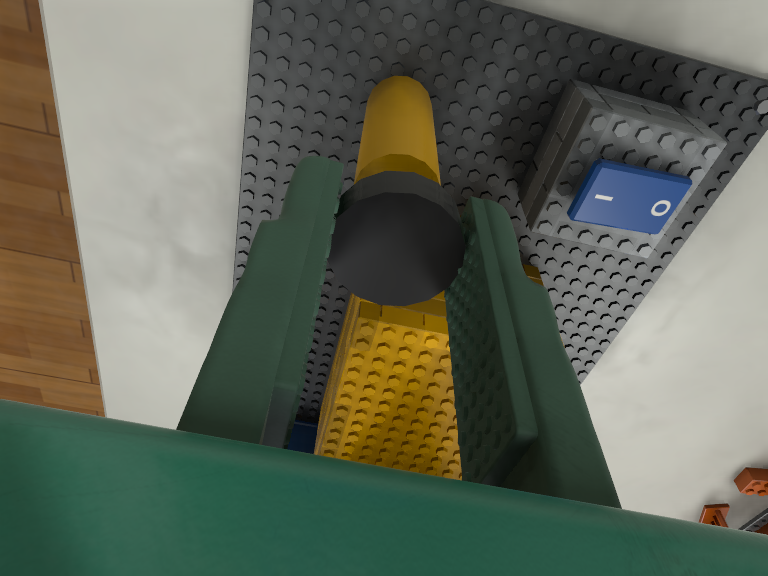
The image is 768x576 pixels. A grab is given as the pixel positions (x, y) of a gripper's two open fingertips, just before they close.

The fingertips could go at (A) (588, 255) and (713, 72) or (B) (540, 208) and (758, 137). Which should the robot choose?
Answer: A

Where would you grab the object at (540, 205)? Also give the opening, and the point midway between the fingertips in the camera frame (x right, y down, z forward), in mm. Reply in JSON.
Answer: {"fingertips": [[507, 143], [706, 177]], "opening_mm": 78, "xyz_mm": [83, -47, 193]}

